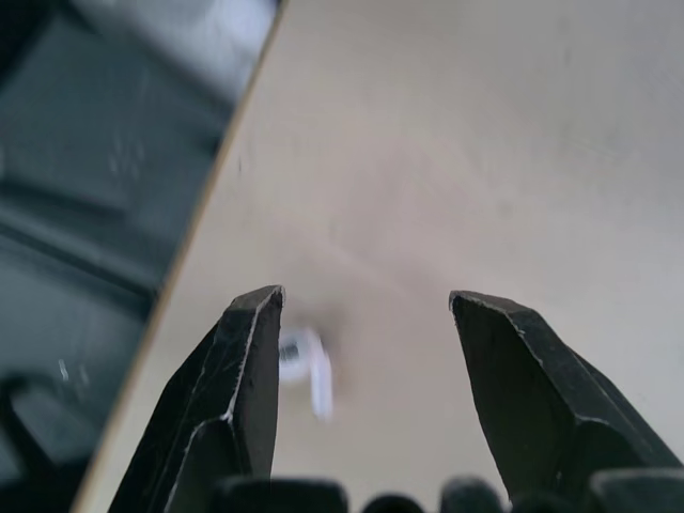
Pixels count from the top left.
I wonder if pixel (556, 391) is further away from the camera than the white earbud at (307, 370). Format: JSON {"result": false}
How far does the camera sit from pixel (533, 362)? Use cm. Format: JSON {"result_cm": 6.7}
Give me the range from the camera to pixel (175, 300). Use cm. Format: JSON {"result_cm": 12.3}
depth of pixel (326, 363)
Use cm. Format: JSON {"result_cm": 12.1}
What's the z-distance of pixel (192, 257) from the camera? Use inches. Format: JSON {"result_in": 4.9}
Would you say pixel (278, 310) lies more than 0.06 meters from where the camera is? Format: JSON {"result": true}
